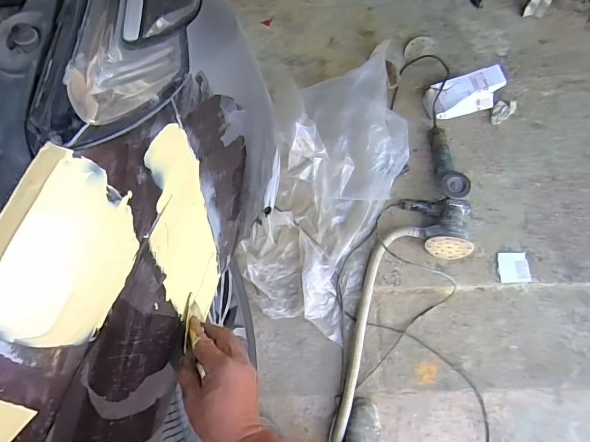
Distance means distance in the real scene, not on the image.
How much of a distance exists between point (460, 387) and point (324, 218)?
0.676 meters

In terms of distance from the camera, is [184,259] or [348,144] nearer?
[184,259]

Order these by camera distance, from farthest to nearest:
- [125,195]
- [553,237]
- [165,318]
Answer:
[553,237] > [165,318] > [125,195]

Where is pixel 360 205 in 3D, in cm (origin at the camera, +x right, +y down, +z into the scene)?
(22.4, -5.1, 133.7)

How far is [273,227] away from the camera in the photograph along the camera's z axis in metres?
1.303

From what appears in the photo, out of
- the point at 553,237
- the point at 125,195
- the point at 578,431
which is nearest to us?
the point at 125,195

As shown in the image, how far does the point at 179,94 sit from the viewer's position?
47.7 centimetres

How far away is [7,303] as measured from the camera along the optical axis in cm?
31.7

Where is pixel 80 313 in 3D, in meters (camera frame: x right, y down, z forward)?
(-0.197, 0.085, 0.360)

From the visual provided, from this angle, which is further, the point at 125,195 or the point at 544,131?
the point at 544,131

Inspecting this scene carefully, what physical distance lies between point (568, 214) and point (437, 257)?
0.499 meters

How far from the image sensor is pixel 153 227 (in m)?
0.437

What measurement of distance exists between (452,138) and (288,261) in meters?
0.795

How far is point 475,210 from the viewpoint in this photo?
139.2cm

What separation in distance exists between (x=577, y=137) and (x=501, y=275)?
676mm

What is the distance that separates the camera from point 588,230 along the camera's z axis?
1367 millimetres

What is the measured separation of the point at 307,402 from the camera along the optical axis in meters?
1.233

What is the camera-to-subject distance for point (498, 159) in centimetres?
144.6

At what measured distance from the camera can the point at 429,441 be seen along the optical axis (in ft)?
3.898

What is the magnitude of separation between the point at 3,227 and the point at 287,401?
3.670ft

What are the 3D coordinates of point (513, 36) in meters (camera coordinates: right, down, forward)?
(0.935, -0.791, 1.677)

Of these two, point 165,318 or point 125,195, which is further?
point 165,318

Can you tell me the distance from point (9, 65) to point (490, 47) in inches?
69.98
